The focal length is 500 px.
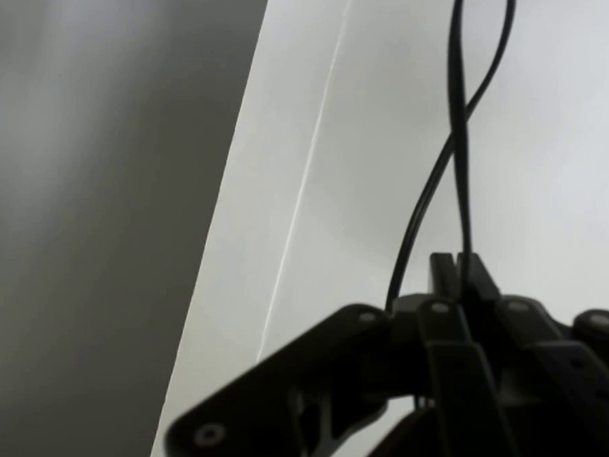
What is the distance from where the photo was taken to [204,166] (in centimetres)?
155.2

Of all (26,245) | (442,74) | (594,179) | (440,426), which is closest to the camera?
(440,426)

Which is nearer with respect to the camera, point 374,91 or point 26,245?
point 374,91

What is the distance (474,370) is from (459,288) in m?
0.051

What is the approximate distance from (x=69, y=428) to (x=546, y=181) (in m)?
1.417

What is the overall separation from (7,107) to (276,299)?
1069 mm

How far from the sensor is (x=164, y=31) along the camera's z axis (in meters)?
1.597

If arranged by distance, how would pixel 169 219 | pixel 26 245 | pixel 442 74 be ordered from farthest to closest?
pixel 169 219 → pixel 26 245 → pixel 442 74

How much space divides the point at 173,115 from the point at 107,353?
2.350 ft

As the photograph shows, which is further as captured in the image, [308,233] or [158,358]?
[158,358]

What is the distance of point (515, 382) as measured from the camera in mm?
108

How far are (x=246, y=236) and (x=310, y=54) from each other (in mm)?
249

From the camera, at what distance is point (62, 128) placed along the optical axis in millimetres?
1455

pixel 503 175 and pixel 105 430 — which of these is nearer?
pixel 503 175

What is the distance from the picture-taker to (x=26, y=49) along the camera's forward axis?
4.435 feet

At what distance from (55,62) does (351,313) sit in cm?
153.4

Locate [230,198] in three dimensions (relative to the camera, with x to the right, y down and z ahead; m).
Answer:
(-0.097, -0.040, 0.675)

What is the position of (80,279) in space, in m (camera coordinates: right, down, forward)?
(-0.612, 0.142, 1.454)

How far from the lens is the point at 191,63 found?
1575 mm

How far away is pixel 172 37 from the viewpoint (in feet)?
5.224

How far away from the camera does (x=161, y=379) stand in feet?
4.865

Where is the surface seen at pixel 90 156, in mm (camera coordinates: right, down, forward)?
(-606, -207, 1501)

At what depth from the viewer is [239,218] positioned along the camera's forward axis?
2.187 feet
